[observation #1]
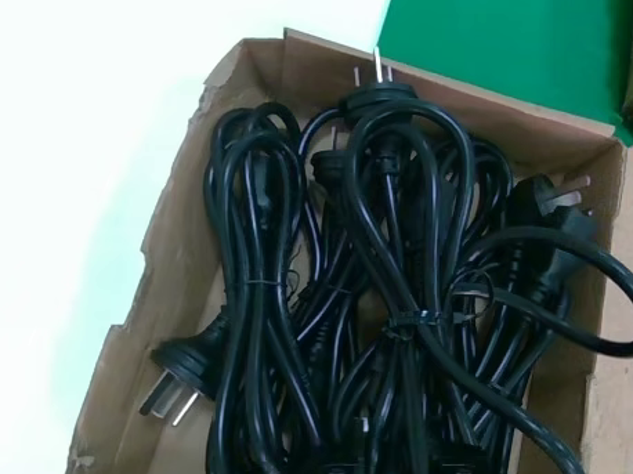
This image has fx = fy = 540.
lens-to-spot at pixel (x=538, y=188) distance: 27.4 cm
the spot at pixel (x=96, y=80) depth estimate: 31.2 cm
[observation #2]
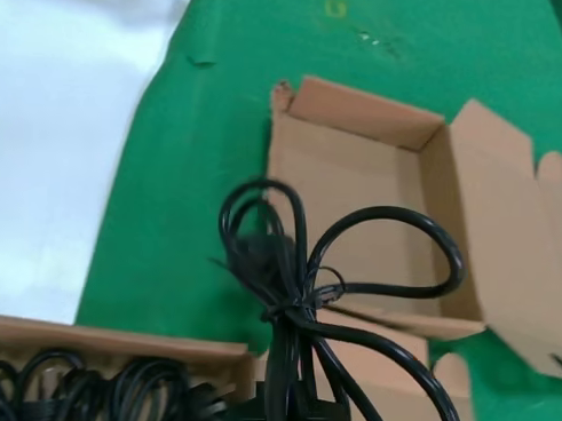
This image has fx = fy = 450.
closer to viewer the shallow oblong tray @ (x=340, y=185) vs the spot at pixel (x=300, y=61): The shallow oblong tray @ (x=340, y=185)
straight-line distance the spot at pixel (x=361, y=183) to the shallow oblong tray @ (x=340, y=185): 2.7 cm
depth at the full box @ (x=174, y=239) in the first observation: 25.3 cm
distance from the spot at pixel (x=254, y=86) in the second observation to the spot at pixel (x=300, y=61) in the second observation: 8.6 cm
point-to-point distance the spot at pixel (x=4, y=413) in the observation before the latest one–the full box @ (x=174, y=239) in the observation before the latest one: 11.7 cm
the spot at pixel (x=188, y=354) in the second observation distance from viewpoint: 31.7 cm
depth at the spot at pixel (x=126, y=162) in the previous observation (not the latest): 30.2 cm
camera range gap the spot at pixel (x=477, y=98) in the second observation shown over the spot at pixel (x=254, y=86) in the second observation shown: 12.9 cm
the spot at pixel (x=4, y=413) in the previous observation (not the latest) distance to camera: 26.4 cm
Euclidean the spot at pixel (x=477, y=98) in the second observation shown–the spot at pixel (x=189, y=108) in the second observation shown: 42.1 cm
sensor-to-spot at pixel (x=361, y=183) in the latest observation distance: 51.2 cm
